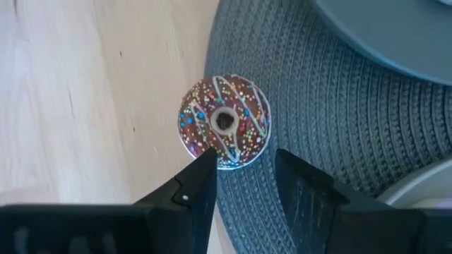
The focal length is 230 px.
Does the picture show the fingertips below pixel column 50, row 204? No.
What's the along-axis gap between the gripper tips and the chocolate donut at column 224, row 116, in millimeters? About 10 millimeters, forward only.
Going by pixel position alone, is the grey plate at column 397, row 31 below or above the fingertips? In the frame, the grey plate at column 397, row 31 is above the fingertips.
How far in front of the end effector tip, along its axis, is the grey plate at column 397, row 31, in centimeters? That'd be 2.9 centimeters.
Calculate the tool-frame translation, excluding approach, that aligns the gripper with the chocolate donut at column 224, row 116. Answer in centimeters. Shift 1.1 centimeters left and 2.1 centimeters up.
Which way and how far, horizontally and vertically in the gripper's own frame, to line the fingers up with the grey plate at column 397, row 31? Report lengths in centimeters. Move the gripper 7.6 centimeters right and 6.1 centimeters up.
